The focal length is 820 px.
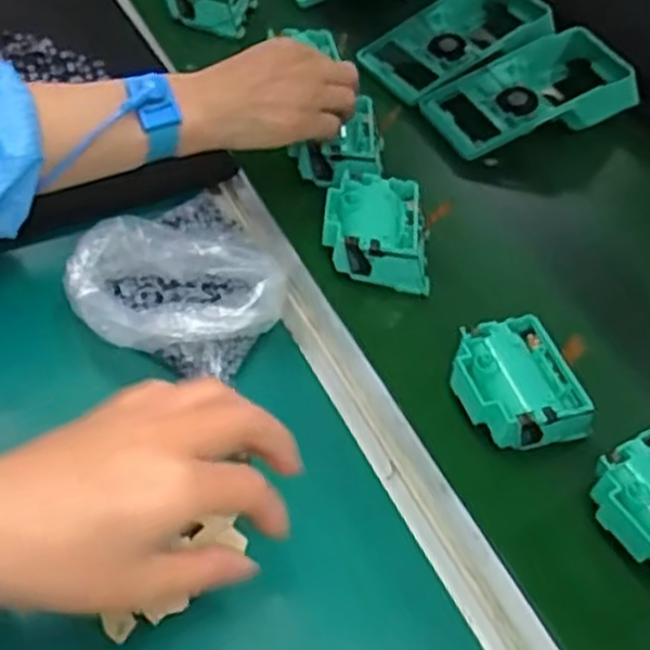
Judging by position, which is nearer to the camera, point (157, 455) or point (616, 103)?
point (157, 455)

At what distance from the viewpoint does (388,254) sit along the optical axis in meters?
0.55

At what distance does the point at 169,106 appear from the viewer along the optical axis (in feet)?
1.67

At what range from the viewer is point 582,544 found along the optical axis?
0.48 metres

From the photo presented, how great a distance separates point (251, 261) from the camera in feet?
1.65

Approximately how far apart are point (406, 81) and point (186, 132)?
0.975 feet

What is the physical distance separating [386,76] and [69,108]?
35.2cm

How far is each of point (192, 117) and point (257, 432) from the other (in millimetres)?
252

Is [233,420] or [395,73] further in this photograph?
[395,73]

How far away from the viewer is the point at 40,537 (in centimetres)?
29.5

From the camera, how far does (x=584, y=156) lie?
73.6 centimetres

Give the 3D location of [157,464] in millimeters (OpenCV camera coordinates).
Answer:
(-67, 56, 323)

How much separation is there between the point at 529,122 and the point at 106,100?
0.37 meters

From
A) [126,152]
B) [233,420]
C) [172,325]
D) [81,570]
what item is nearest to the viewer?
[81,570]

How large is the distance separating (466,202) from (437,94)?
13.0 centimetres

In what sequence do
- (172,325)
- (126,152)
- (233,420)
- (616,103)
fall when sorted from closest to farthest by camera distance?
(233,420)
(172,325)
(126,152)
(616,103)

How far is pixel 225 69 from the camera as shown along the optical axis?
1.814 ft

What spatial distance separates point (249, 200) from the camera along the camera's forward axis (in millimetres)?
618

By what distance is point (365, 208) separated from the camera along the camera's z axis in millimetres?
576

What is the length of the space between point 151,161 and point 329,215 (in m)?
0.13

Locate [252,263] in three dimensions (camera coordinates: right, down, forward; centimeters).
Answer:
(-4.4, -3.7, 49.6)

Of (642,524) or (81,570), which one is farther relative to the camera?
(642,524)

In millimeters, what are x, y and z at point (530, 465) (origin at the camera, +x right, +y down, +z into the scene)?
(126, 86, 504)
